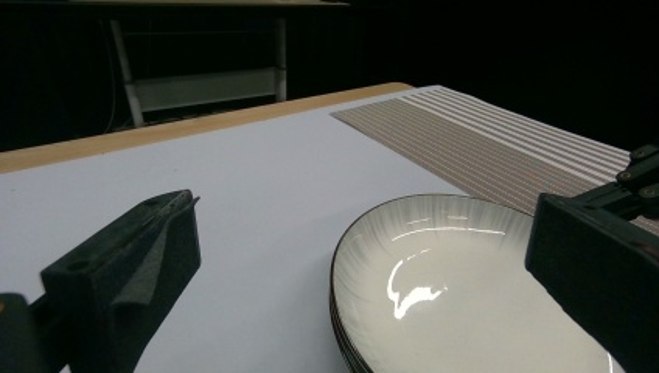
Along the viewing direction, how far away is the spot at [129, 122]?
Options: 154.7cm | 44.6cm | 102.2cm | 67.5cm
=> 154.7cm
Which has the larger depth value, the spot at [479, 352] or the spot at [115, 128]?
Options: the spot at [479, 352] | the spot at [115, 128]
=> the spot at [115, 128]
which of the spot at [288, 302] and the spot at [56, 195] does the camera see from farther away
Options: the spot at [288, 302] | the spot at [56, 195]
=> the spot at [56, 195]
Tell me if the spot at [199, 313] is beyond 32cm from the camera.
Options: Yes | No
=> No
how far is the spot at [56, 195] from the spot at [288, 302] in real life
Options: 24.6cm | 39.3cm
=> 24.6cm
